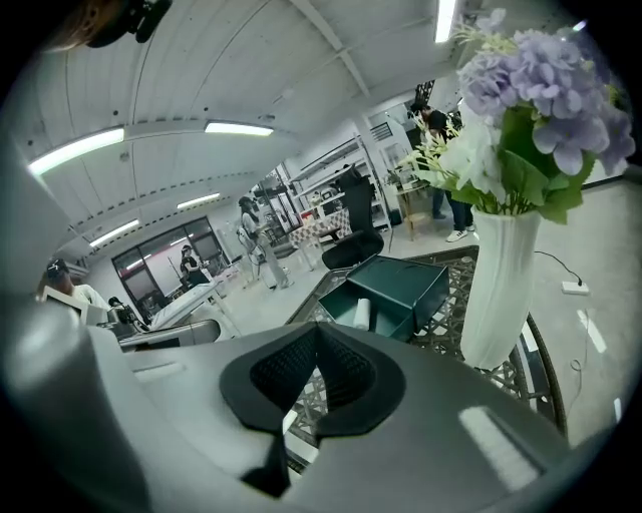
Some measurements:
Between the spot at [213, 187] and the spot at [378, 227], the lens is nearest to the spot at [378, 227].
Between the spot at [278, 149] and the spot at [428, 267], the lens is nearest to the spot at [428, 267].
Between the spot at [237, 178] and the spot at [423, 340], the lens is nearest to the spot at [423, 340].
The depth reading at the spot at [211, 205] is 460 cm.
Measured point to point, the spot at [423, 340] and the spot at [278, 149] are 459 cm apart.
